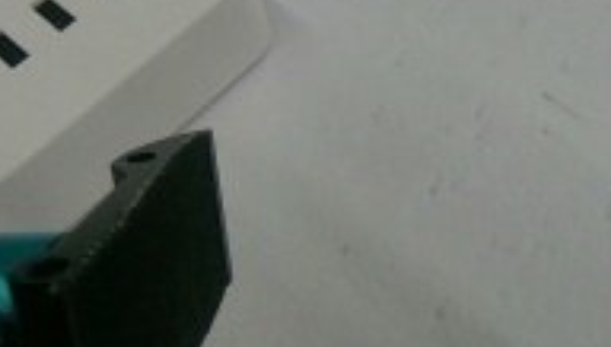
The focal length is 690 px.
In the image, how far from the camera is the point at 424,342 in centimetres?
16.0

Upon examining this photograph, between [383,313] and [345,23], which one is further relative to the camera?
[345,23]

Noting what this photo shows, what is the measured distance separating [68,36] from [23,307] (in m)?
0.12

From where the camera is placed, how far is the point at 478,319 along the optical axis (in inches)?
6.32

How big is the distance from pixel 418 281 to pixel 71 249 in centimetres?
10.4

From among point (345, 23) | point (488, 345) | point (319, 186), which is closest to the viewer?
point (488, 345)

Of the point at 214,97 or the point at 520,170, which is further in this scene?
the point at 214,97

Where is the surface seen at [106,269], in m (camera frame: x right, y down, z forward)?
(-0.021, 0.011, 0.080)

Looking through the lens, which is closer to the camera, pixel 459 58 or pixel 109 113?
pixel 109 113

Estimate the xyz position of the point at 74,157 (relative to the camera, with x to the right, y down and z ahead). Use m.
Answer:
(-0.052, -0.003, 0.173)

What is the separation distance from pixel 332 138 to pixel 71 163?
64mm

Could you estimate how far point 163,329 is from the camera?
9.2cm

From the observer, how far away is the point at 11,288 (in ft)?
0.24

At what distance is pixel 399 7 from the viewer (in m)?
0.21

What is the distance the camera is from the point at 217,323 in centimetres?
17.1

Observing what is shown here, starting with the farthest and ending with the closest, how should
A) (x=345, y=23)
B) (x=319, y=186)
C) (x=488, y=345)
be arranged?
(x=345, y=23), (x=319, y=186), (x=488, y=345)

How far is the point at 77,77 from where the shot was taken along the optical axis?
0.17 meters

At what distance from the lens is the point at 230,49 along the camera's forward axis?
0.627 ft

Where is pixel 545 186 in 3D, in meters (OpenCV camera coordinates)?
(0.063, 0.003, 0.173)

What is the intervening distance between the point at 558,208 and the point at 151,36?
0.11 m

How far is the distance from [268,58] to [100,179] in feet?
0.19

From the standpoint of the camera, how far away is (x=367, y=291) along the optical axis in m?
0.17

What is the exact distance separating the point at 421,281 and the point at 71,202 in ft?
0.29
